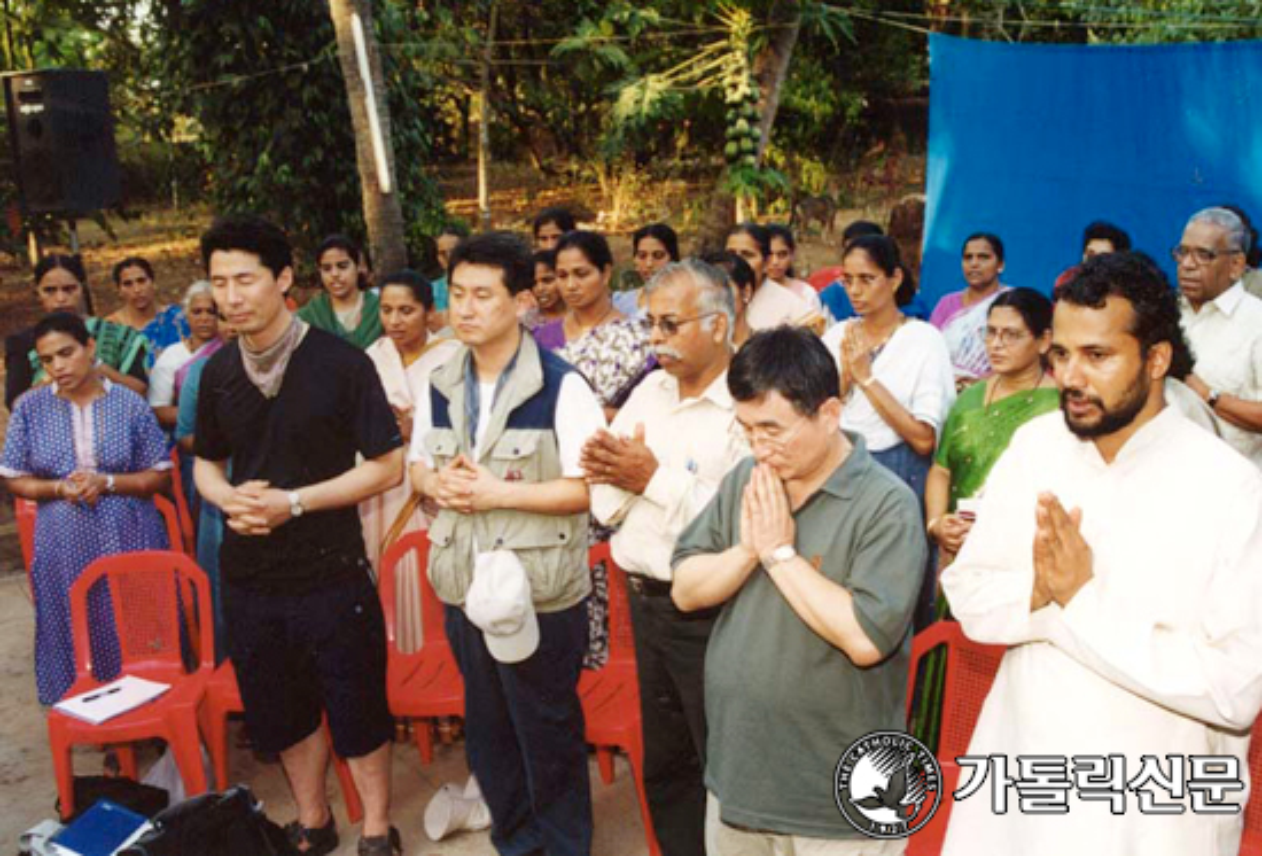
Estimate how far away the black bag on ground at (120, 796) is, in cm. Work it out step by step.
Endpoints: (73, 796), (168, 797)
Real size: about 30.1 cm
Size in pixels = sqrt((168 - 73)^2 + (797 - 796)^2) = 95 px
Focal length: about 1070 px
Depth = focal length * real size / size in pixels = 1070 * 30.1 / 95 = 339.0 cm
